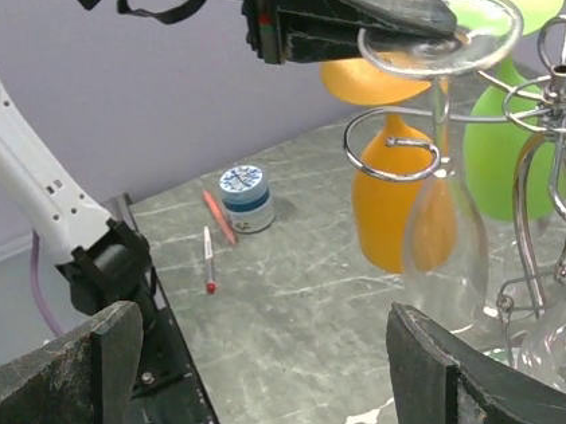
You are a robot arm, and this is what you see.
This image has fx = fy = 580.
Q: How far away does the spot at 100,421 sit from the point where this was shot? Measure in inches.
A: Approximately 4.5 inches
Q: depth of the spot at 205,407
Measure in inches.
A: Approximately 23.1 inches
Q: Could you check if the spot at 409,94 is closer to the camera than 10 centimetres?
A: No
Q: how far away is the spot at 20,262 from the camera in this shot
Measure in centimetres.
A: Approximately 83.5 centimetres
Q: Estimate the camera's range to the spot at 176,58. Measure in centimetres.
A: Approximately 83.7 centimetres
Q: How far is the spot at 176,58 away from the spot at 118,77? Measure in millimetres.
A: Approximately 85 millimetres
